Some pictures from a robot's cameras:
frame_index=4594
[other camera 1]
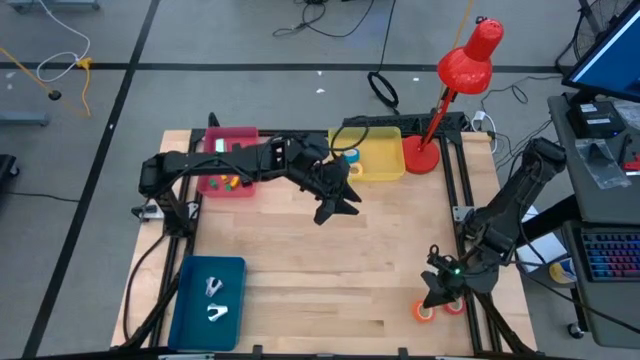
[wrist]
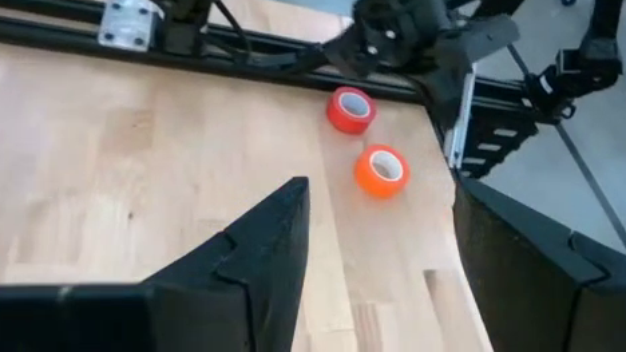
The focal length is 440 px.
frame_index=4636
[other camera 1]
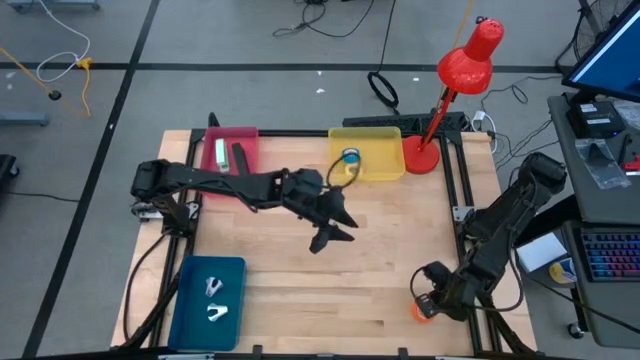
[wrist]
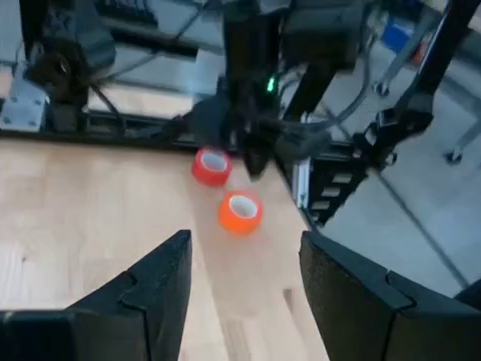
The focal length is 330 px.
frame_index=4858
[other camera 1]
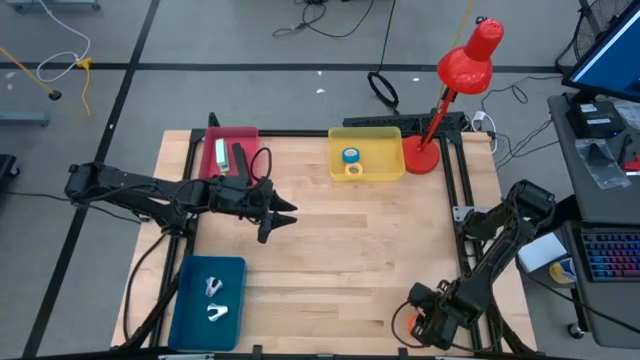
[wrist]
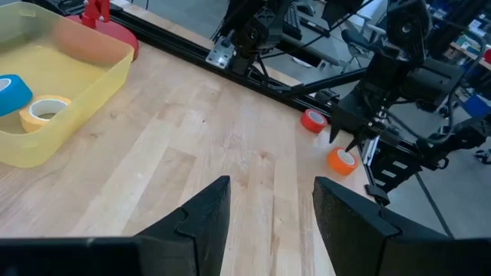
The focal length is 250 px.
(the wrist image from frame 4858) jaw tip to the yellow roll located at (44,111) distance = 37.0 centimeters
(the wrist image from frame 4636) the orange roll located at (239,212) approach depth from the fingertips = 32.4 centimeters
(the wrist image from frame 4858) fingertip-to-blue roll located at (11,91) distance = 36.2 centimeters
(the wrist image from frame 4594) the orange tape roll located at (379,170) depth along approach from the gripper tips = 37.0 centimeters
